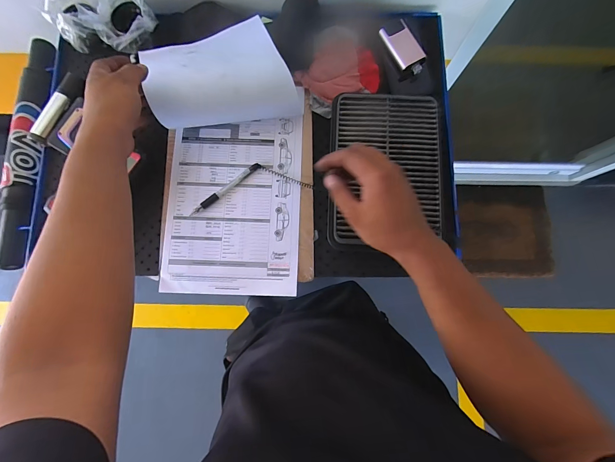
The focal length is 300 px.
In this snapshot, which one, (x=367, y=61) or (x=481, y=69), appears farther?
(x=481, y=69)

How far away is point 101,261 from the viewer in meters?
0.28

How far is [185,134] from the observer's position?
494mm

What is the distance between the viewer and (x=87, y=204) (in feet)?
0.97

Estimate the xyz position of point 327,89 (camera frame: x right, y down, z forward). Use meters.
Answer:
(0.033, -0.237, 0.497)

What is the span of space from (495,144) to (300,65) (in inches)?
63.34

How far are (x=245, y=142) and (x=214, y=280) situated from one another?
230mm

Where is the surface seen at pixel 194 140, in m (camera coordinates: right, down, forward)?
(-0.188, -0.150, 0.490)

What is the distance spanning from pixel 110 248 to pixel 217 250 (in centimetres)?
17.3

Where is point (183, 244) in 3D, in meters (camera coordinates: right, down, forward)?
(-0.193, 0.020, 0.462)

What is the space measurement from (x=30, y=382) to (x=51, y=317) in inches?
1.88

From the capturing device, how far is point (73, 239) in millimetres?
274

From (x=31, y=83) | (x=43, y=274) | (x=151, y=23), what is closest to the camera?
(x=43, y=274)

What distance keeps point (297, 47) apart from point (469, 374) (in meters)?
0.53

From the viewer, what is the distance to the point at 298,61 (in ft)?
1.63

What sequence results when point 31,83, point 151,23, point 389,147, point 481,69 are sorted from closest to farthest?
point 389,147
point 151,23
point 31,83
point 481,69

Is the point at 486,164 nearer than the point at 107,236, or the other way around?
the point at 107,236

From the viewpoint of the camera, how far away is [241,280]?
0.45 meters

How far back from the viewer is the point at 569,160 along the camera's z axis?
142.6 cm

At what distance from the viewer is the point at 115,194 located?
0.33m

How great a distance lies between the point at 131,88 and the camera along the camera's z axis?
34.5cm

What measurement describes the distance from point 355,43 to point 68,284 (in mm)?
525

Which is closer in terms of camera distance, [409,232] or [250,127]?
[409,232]
